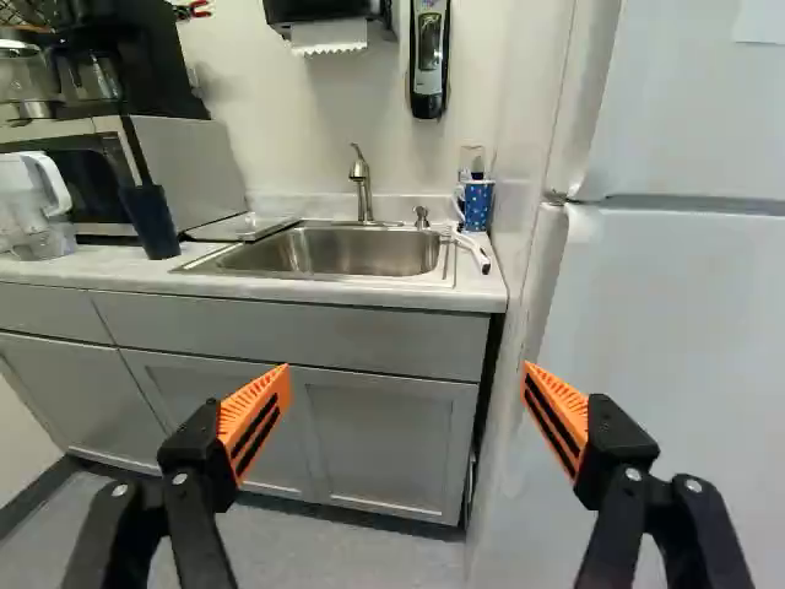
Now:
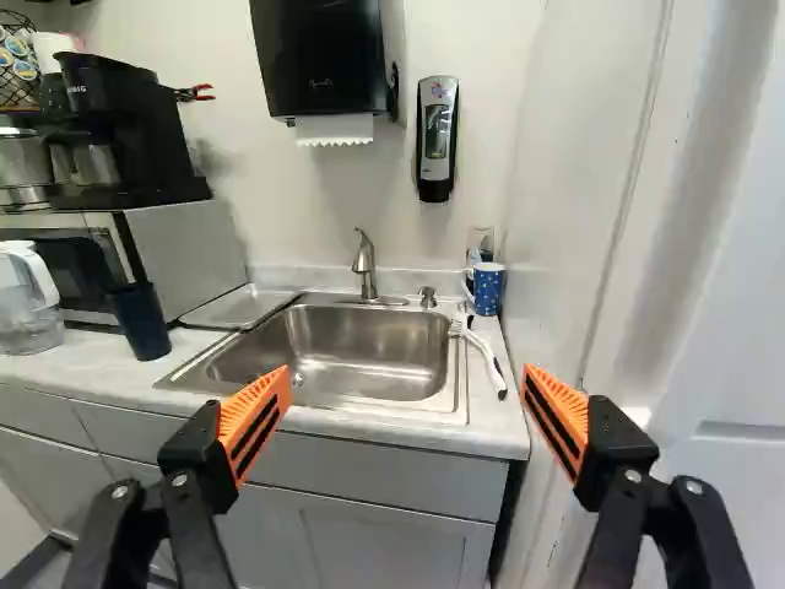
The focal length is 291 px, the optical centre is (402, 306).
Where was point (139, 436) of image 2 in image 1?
[156, 323]
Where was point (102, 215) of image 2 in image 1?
[111, 118]
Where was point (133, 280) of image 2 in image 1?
[140, 183]
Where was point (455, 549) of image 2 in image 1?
[444, 414]
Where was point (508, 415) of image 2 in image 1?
[490, 281]
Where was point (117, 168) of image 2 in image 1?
[119, 83]
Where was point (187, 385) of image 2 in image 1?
[199, 271]
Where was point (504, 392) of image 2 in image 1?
[488, 266]
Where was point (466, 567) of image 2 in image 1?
[454, 434]
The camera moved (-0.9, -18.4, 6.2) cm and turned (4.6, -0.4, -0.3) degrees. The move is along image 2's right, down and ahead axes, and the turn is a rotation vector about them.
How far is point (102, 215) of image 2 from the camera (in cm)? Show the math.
In image 1: (111, 118)
Lens distortion: too large to triangulate
Depth ≈ 61.8 cm
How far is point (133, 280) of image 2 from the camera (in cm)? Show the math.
In image 1: (140, 183)
Lens distortion: small
Without the rotation = (140, 183) rotated by (-4.6, 0.4, 0.3) degrees = (152, 209)
Disparity in y = 209 - 280 = -71 px
Pixels from centre = 209 - 306 = -97 px
Depth = (focal length * move down - pixels from centre * move ahead) / disparity = (291 * (-18.4) - (-97) * 6.2) / (-71) = (-5354.4 - (-601.4)) / (-71) = -4753 / (-71) = 66.9 cm
